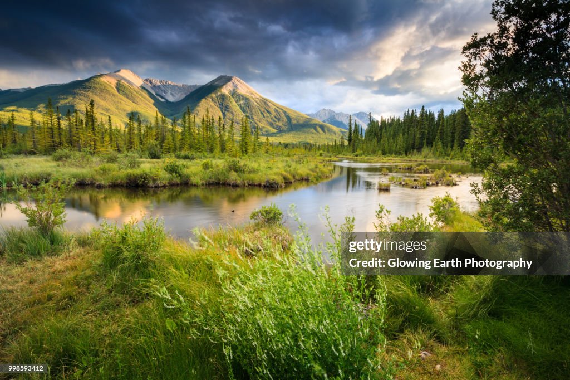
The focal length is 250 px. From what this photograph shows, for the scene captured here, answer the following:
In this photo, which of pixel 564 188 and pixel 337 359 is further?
pixel 564 188

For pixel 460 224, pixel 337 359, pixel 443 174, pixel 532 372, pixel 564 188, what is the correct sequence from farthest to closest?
pixel 443 174
pixel 460 224
pixel 564 188
pixel 532 372
pixel 337 359

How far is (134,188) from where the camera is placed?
2594cm

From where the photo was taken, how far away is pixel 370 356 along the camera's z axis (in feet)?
7.16

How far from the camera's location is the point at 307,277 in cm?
275

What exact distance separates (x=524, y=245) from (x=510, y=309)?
1.27m

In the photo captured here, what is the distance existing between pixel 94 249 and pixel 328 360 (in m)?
7.67

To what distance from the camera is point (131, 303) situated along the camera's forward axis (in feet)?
15.1

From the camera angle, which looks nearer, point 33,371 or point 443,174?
point 33,371

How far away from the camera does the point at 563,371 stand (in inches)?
116

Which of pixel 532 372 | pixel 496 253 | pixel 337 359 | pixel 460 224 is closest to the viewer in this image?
pixel 337 359

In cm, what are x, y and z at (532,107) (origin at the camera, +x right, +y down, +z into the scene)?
(387, -128, 397)

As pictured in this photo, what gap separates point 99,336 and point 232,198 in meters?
18.1

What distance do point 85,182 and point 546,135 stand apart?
33.7m

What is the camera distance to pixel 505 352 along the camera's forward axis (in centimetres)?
329

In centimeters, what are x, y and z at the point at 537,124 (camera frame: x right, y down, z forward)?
(387, -100, 389)

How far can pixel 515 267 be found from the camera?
14.7 ft

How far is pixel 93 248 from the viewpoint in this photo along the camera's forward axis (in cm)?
719

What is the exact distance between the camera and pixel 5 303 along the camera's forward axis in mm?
4488

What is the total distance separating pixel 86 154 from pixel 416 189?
150 ft

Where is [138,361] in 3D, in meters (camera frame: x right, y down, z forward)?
(-1.83, 2.15, 3.17)

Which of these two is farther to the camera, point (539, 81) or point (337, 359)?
point (539, 81)

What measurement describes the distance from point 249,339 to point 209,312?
58 cm
